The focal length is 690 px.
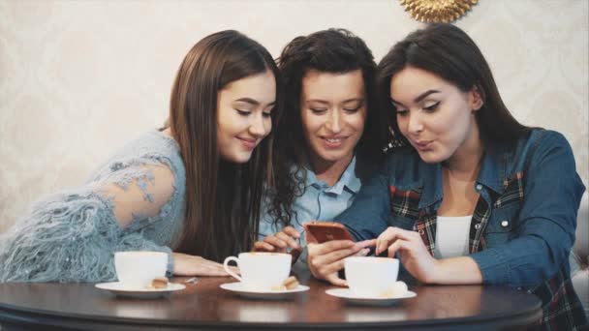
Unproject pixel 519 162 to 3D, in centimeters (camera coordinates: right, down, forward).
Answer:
(63, -1, 193)

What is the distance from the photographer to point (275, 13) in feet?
12.4

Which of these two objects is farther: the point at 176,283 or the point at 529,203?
the point at 529,203

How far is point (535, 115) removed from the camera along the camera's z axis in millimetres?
3486

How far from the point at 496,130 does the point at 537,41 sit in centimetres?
166

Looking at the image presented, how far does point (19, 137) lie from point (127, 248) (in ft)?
9.09

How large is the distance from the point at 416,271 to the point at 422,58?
0.70 metres

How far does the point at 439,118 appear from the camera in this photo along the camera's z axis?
76.7 inches

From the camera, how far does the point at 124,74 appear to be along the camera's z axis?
13.0 ft

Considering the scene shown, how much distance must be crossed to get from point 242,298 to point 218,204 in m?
0.83

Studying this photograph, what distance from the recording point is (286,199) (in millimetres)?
2258

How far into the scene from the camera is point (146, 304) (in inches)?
45.2

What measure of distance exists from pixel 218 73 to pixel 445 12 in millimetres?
1850

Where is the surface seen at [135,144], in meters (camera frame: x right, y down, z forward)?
(-0.44, -0.06, 1.91)

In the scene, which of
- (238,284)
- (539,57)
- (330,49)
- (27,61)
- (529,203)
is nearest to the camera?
(238,284)

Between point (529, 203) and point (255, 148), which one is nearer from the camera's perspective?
point (529, 203)

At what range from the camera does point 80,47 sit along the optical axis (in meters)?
4.02

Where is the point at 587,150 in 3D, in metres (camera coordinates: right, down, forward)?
(1.47, -0.08, 3.46)

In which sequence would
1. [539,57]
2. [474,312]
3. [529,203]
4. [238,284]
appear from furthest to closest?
1. [539,57]
2. [529,203]
3. [238,284]
4. [474,312]

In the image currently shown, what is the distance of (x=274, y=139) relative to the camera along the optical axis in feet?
7.43

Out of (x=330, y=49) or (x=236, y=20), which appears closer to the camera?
(x=330, y=49)

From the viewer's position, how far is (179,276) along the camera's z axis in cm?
164

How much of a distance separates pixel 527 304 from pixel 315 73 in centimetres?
118
